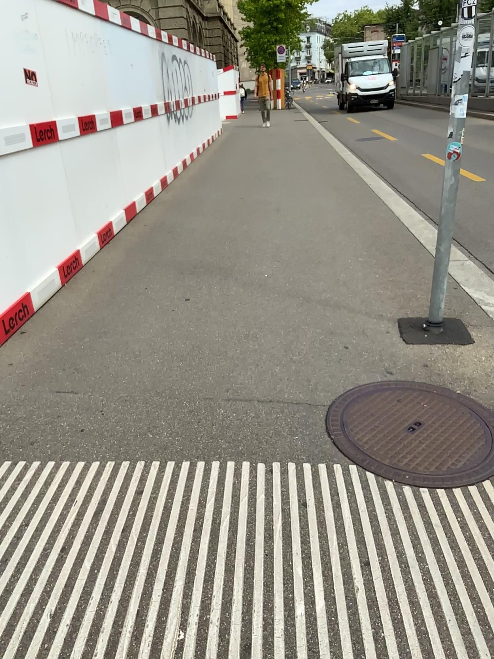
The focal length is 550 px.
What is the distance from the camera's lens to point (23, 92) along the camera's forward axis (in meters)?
3.53

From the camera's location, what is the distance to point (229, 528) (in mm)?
1856

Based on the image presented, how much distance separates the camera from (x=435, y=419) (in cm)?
241

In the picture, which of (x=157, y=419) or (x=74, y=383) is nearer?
(x=157, y=419)

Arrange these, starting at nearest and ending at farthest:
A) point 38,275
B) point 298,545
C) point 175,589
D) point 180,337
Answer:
point 175,589, point 298,545, point 180,337, point 38,275

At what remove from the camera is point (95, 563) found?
1728 mm

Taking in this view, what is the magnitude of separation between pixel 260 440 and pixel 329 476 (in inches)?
13.9

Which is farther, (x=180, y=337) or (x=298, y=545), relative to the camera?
(x=180, y=337)

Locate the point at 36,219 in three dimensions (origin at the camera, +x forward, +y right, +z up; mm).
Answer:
(3734, -1442, 740)

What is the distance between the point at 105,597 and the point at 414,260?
11.4 ft

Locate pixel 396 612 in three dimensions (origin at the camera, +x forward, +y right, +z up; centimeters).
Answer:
(155, 42, -81)

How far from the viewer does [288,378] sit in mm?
2762

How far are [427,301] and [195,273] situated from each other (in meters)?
1.75

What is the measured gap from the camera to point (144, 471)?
214 centimetres

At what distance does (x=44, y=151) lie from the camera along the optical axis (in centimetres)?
388

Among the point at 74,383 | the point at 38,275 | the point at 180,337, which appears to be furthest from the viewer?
the point at 38,275

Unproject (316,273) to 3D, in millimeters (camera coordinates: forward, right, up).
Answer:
(4164, 519, 415)

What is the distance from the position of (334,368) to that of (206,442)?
0.87 meters

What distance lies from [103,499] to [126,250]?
324cm

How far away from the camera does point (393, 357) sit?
2.92 meters

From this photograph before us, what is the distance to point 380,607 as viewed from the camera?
5.14 ft

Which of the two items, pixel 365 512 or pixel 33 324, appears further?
pixel 33 324

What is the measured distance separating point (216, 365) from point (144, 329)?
67 centimetres
